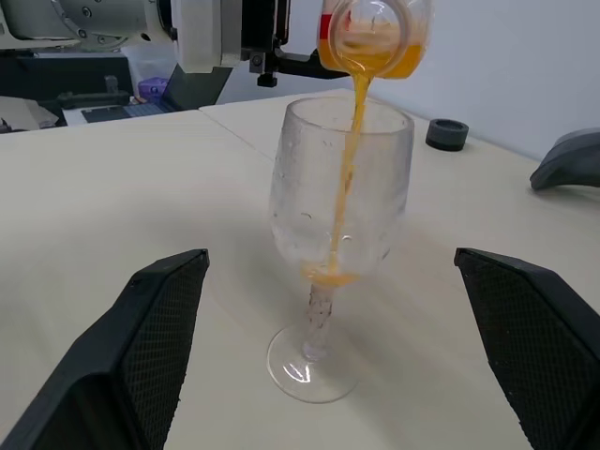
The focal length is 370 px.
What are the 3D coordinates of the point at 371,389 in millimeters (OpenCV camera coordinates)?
(48, 108, 242)

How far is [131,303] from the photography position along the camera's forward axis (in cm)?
6.9

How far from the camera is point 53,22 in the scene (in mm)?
226

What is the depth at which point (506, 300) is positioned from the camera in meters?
0.081

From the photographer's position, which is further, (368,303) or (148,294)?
(368,303)

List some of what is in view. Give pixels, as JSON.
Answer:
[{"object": "clear wine glass", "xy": [338, 244]}]

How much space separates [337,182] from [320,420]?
149 millimetres

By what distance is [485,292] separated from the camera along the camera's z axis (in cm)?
9.0

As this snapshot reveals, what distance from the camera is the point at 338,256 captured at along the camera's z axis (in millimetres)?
190

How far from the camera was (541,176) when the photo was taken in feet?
1.580

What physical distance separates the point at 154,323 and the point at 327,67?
0.556 ft

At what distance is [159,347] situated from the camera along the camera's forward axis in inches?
2.70

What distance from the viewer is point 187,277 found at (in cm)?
8.7

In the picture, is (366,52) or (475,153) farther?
(475,153)

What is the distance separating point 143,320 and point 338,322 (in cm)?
23.8

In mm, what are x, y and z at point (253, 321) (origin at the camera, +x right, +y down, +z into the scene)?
(-35, 74, 283)

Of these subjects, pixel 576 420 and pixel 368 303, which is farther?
pixel 368 303

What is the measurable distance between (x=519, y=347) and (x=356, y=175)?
4.12 inches
